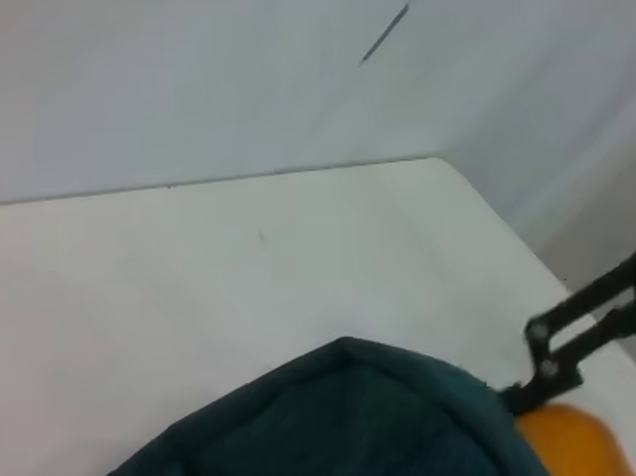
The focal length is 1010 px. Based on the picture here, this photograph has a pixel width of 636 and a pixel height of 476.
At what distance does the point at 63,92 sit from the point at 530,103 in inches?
21.98

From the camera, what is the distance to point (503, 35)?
0.716m

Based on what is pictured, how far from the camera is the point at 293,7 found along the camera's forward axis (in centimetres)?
49.6

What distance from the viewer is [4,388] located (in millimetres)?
417

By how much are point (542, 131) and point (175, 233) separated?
1.830ft

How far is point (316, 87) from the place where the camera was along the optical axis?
1.938 ft

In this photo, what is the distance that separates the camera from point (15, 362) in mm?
430

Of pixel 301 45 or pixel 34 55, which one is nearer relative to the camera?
pixel 34 55

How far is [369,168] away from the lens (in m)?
0.773

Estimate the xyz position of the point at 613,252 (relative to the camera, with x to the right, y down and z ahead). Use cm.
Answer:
(45.4, 2.3, 155.0)

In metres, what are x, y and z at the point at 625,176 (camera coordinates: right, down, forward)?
(0.463, -0.093, 1.518)

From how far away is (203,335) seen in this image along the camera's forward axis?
0.517m

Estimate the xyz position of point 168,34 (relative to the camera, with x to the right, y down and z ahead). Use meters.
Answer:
(-0.066, -0.091, 0.449)

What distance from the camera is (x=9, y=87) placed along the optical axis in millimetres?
412

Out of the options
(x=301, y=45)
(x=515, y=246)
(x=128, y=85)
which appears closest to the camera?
(x=128, y=85)

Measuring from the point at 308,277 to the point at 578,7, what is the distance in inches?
12.75

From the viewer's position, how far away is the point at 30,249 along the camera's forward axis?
48.2 centimetres

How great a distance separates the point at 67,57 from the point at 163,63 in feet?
0.193

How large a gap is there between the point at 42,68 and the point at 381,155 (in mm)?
393

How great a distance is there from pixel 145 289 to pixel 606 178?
3.594 ft

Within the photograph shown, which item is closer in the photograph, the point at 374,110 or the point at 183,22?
the point at 183,22

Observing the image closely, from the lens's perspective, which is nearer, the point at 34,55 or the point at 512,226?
the point at 34,55

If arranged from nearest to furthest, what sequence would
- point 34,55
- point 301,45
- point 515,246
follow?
point 34,55 → point 301,45 → point 515,246
